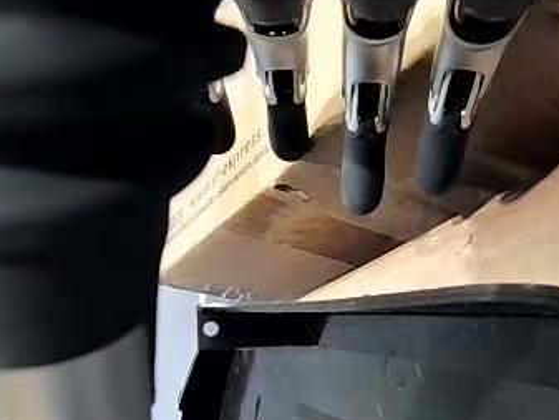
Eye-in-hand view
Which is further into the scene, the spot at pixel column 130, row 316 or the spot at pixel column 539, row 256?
the spot at pixel column 539, row 256

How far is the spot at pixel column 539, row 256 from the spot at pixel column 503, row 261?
11 millimetres

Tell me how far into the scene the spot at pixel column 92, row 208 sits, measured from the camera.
52 millimetres

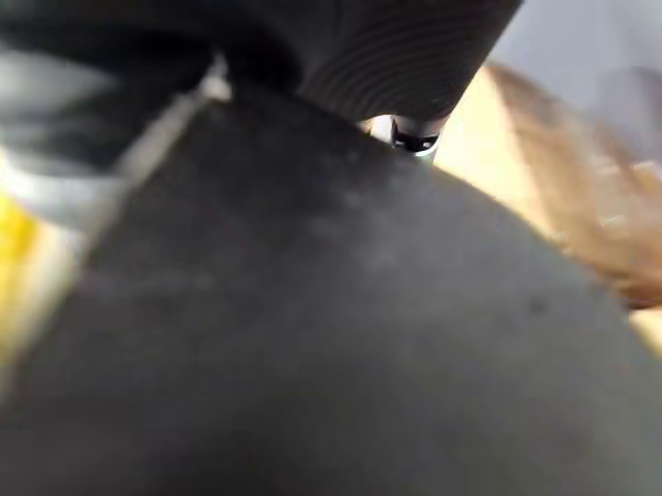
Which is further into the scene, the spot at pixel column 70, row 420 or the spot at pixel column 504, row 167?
the spot at pixel column 504, row 167

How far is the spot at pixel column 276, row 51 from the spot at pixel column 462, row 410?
43 millimetres

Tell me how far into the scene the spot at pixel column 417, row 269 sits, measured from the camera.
38 millimetres

